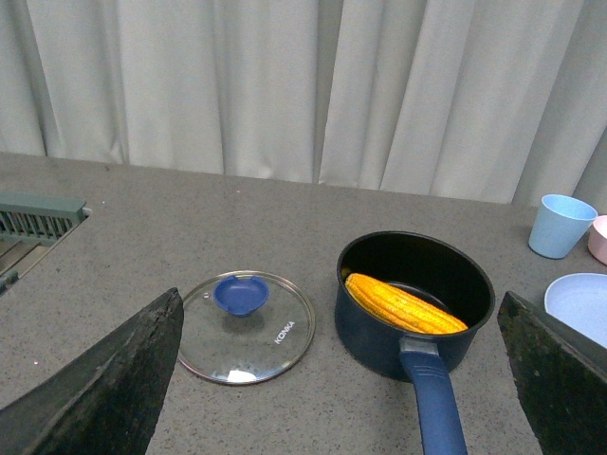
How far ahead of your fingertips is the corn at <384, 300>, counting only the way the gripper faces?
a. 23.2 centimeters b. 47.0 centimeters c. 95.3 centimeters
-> a.
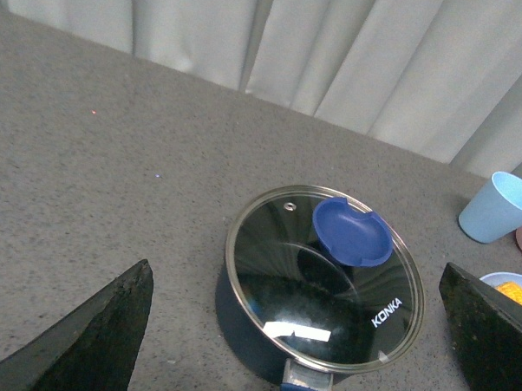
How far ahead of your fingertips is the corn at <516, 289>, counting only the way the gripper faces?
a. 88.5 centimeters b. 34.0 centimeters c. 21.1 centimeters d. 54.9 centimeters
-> c.
